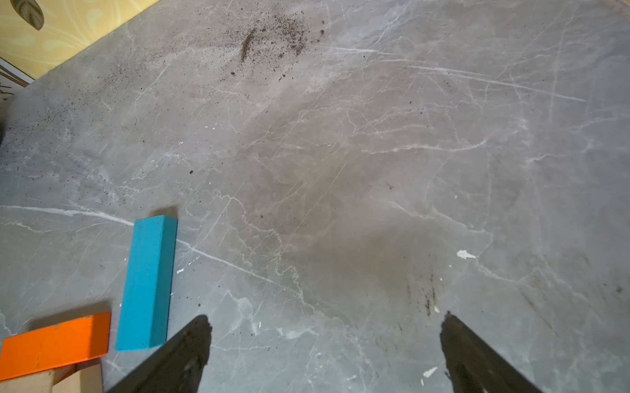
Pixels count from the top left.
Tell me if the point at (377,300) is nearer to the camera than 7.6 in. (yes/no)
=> yes
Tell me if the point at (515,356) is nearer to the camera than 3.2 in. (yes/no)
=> no
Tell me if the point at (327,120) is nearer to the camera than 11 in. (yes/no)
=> yes
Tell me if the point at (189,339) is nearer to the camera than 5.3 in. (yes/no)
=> yes
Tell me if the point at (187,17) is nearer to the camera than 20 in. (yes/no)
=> yes
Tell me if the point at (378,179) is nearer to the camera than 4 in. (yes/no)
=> no
